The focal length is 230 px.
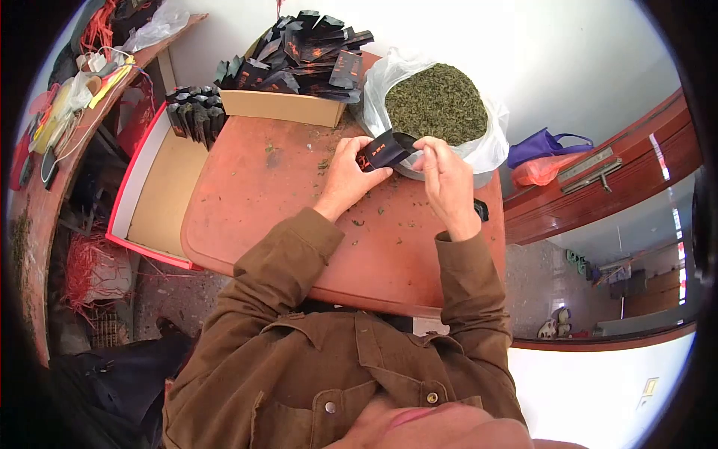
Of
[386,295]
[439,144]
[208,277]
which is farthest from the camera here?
[208,277]

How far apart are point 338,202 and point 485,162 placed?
12.23 inches

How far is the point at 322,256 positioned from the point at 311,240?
1.21 inches

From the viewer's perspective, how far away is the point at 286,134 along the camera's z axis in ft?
1.470

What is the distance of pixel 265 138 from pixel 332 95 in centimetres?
16.8

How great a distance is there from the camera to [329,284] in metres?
0.405

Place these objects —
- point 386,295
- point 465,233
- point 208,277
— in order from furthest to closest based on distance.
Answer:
point 208,277 > point 386,295 > point 465,233

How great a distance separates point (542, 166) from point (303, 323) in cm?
80.2

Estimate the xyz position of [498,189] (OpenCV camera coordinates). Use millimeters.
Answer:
(418, -101, 598)

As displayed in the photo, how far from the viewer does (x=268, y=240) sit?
0.326 metres

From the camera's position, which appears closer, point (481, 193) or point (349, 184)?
point (349, 184)

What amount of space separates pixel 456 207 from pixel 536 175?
0.552m

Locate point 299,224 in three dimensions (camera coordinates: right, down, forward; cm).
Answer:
(-9.0, 0.2, 34.4)

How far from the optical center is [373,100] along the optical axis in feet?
1.279

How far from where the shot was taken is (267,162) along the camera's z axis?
0.422 m

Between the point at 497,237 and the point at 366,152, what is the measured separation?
414 mm

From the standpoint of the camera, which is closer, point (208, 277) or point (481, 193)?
point (481, 193)

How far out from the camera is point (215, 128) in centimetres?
51.2

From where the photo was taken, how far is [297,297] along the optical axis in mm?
342

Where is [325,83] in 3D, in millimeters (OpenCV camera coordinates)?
(-68, -283, 401)

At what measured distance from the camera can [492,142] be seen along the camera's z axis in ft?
1.324

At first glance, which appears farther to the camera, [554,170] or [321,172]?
[554,170]

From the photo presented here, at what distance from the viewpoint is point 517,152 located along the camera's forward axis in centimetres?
72.1
